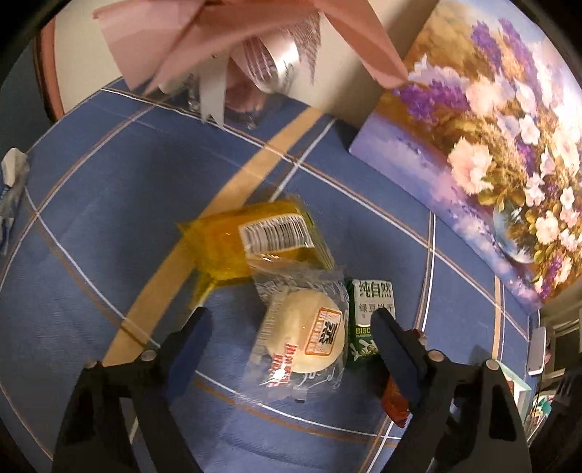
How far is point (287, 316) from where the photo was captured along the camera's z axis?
0.404 feet

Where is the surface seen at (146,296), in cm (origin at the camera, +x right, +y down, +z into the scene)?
(-11.1, 3.6, 14.4)

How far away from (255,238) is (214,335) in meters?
0.078

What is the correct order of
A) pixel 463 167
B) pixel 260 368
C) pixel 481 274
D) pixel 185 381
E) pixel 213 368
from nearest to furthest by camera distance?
pixel 185 381 < pixel 260 368 < pixel 213 368 < pixel 463 167 < pixel 481 274

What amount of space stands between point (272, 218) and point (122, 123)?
0.277 meters

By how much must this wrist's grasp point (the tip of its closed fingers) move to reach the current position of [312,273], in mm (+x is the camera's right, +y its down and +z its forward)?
(15, -19, 16)

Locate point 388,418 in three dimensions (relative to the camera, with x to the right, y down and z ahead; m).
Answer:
(0.092, 0.157, 0.149)

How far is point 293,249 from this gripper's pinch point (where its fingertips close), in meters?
0.039

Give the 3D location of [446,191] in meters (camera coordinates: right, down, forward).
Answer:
(0.221, -0.081, 0.252)

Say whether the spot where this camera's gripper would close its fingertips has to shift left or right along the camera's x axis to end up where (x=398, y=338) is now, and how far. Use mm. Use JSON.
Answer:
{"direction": "right", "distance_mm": 44}

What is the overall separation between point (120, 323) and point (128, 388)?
4.34 inches

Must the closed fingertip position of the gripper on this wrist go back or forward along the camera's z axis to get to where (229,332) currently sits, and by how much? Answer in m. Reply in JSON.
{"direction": "forward", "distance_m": 0.023}

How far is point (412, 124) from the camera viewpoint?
216mm

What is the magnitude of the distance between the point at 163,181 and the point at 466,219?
40.1cm

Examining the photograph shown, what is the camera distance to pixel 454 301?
226 millimetres

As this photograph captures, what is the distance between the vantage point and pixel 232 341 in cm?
15.1

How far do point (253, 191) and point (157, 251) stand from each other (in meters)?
0.106

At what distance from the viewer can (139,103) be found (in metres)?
0.229

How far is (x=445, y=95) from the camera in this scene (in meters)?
0.168

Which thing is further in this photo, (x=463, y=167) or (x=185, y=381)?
(x=463, y=167)

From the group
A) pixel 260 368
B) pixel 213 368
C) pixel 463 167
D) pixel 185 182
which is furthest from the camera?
pixel 463 167

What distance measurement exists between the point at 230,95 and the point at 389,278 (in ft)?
0.901

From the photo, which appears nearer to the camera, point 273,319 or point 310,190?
point 273,319

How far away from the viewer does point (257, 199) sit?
20.8 cm

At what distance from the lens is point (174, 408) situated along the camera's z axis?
0.380 feet

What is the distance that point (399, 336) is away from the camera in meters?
0.079

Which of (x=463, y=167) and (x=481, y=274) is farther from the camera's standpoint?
(x=481, y=274)
